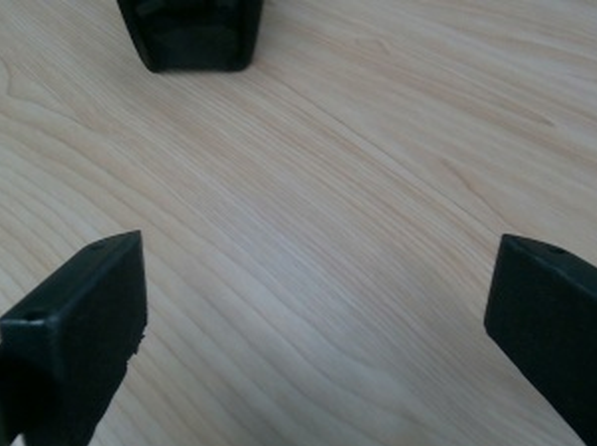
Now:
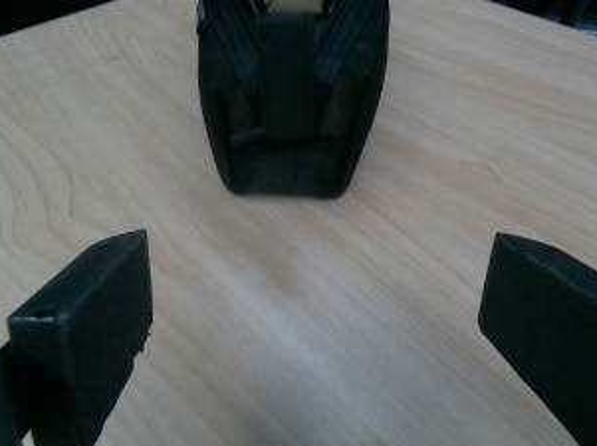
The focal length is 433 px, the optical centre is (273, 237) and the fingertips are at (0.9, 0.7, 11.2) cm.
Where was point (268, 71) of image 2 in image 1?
out of view
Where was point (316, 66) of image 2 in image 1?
out of view
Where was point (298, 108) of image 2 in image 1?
out of view
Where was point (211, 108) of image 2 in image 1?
out of view
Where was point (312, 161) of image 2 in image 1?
[214, 36]
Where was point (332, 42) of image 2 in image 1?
out of view
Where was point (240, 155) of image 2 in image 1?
[152, 30]
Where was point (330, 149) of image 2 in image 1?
[227, 21]
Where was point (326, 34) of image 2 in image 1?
out of view
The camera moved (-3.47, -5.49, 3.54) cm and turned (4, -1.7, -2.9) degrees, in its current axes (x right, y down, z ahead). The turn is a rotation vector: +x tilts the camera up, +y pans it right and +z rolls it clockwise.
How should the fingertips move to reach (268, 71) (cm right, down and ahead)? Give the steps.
Same point in image 1: out of view, so can't triangulate
Depth by eye ≈ 14.9 cm
Right of the camera = (x - centre x) · depth / focal length = (268 - 273) · 14.9 / 433 = -0.2 cm
Down from the camera = (y - centre y) · depth / focal length = (71 - 237) · 14.9 / 433 = -5.7 cm
Offset = (right, down, depth) - fingertips = (-0.2, -5.7, 14.9) - (0.9, 0.7, 11.2) = (-1.1, -6.4, 3.7) cm
Would the fingertips close on that exact spot? no
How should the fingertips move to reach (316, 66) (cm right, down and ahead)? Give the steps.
Same point in image 1: out of view, so can't triangulate
Depth by eye ≈ 15.6 cm
Right of the camera = (x - centre x) · depth / focal length = (316 - 273) · 15.6 / 433 = 1.5 cm
Down from the camera = (y - centre y) · depth / focal length = (66 - 237) · 15.6 / 433 = -6.2 cm
Offset = (right, down, depth) - fingertips = (1.5, -6.2, 15.6) - (0.9, 0.7, 11.2) = (0.6, -6.9, 4.4) cm
Would the fingertips close on that exact spot? no
